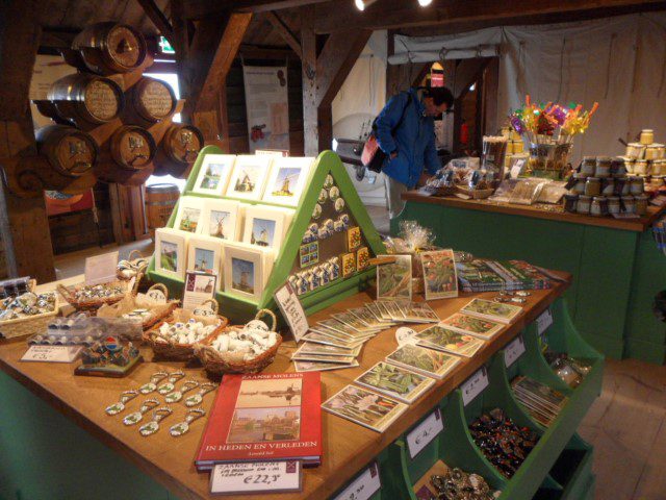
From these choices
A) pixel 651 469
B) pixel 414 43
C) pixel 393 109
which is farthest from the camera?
pixel 414 43

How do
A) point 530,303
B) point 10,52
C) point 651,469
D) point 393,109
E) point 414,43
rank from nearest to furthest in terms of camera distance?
point 530,303 < point 651,469 < point 10,52 < point 393,109 < point 414,43

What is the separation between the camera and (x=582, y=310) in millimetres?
3541

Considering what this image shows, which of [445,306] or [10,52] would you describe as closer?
[445,306]

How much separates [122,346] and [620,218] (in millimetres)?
2977

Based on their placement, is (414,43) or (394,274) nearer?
(394,274)

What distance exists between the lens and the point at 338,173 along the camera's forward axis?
2.06 meters

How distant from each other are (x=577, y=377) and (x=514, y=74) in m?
5.03

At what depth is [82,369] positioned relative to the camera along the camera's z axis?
63.6 inches

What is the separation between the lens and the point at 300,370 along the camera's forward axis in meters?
1.61

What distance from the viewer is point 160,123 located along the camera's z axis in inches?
156

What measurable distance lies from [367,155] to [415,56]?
2972mm

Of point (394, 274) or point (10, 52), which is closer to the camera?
point (394, 274)

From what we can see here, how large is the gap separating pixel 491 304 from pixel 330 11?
397 cm

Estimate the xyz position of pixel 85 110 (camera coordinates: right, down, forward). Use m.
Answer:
(-1.58, -0.89, 3.34)

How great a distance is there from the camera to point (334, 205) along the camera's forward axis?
2.07 metres

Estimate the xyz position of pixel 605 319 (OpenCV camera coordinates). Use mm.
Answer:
(1795, 456, 3457)

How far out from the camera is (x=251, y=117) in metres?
8.05

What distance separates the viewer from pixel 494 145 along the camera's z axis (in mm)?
4129

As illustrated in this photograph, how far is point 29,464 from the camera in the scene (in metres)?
1.90

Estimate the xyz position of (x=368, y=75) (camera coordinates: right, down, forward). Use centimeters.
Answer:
(56, -272, 816)

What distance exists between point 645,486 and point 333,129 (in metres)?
7.37

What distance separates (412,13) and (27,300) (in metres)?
4.03
